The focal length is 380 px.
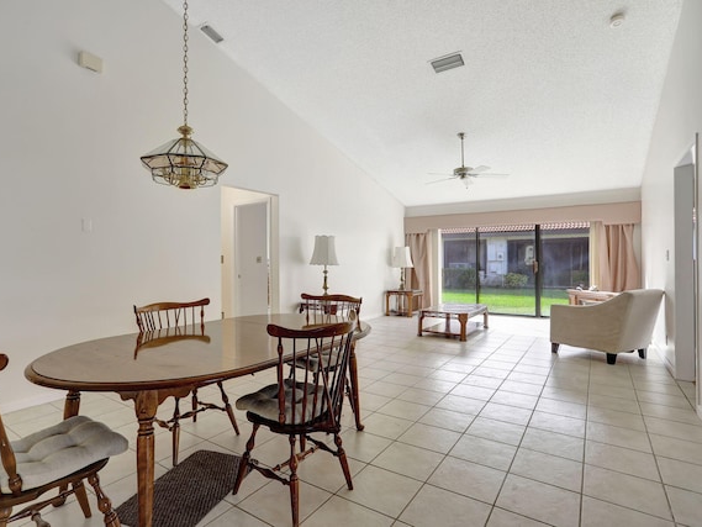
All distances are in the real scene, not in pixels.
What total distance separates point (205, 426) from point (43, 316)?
1.60 m

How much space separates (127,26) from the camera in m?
3.34

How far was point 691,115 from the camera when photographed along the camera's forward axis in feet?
9.62

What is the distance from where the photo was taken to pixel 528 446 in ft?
7.55

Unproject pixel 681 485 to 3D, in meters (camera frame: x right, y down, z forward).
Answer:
(1.61, 1.08, 1.91)

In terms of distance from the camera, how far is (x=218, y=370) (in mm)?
1469

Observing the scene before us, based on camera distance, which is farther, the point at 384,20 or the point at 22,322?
the point at 384,20

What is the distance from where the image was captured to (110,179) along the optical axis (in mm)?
3249

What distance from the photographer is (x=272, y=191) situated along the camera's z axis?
4.85 m

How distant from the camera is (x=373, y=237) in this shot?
286 inches

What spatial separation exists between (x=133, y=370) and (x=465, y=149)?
5.16m

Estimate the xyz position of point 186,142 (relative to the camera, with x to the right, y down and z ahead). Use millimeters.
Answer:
(-899, -661, 2043)

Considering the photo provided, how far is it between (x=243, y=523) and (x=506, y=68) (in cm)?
428

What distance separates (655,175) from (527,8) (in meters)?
2.91

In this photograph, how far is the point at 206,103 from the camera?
4006 millimetres

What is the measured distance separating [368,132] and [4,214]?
4176 millimetres

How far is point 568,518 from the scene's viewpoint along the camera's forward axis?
5.43 feet

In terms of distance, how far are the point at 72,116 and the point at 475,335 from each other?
5387 millimetres

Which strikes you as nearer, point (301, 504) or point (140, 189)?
point (301, 504)

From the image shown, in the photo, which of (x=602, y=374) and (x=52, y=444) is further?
(x=602, y=374)

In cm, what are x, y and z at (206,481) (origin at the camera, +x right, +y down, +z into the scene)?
(-74, 111, 191)

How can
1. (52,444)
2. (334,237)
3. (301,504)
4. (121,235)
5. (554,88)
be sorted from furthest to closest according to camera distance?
(334,237)
(554,88)
(121,235)
(301,504)
(52,444)

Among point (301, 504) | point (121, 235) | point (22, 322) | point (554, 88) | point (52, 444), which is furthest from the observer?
point (554, 88)
